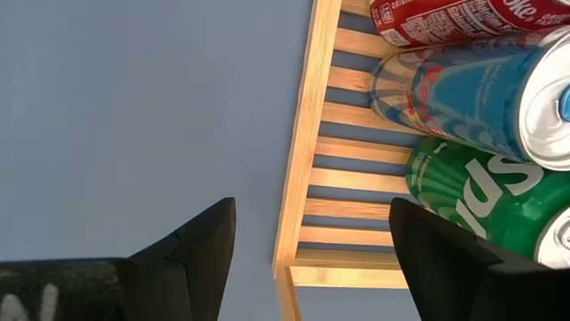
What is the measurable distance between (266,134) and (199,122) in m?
0.051

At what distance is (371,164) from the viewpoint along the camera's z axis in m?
0.239

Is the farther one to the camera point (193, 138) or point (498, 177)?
point (193, 138)

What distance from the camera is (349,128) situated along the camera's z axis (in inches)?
9.00

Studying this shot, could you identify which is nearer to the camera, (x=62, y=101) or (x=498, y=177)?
(x=498, y=177)

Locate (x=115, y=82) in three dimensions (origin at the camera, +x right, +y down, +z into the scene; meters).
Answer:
(-0.118, -0.055, 0.196)

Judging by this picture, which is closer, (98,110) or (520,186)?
(520,186)

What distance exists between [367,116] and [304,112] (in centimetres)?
5.4

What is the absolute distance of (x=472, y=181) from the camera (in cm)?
17.3

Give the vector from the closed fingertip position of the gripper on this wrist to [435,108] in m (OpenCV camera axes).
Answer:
(0.069, -0.047, 0.044)

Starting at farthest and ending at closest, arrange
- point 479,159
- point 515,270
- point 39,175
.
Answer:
point 39,175 → point 479,159 → point 515,270

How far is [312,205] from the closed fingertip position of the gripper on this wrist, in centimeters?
12.9

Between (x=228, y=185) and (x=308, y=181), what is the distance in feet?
0.207

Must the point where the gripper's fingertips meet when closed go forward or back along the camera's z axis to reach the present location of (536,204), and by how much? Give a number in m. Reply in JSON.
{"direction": "forward", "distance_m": 0.031}

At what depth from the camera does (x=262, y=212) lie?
9.31 inches

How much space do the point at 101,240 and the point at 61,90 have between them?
0.365 feet

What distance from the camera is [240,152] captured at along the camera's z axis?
223 mm

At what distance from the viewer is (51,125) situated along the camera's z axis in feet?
0.640

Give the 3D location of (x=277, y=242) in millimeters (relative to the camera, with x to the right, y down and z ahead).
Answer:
(-8, 66, 235)

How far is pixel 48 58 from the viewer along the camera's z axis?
18.6 centimetres

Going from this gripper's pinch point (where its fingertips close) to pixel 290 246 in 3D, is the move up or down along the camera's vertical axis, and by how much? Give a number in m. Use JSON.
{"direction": "down", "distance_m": 0.049}

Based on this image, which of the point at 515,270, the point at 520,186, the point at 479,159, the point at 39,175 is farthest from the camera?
the point at 39,175

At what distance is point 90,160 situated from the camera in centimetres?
20.4

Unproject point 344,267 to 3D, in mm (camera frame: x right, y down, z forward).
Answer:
(48, 87, 240)

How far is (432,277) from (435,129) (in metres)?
0.107

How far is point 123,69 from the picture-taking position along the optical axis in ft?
0.640

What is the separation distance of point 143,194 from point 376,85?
19.3cm
